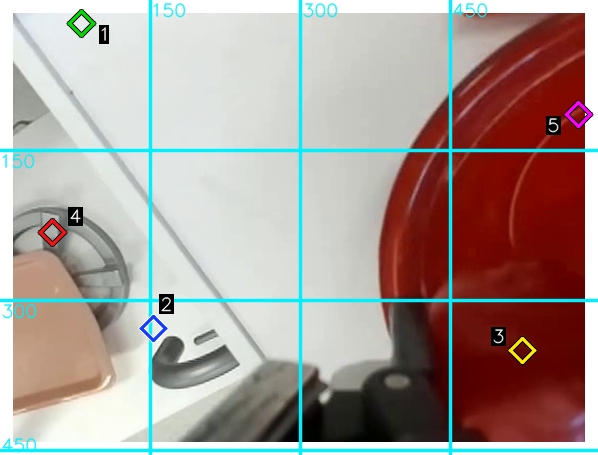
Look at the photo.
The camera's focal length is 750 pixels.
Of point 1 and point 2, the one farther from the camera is point 2.
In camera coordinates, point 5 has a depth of 7.7in.
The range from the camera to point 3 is 5.4in.
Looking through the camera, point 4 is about 28.2in away.
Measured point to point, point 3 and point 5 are 3.4in apart.
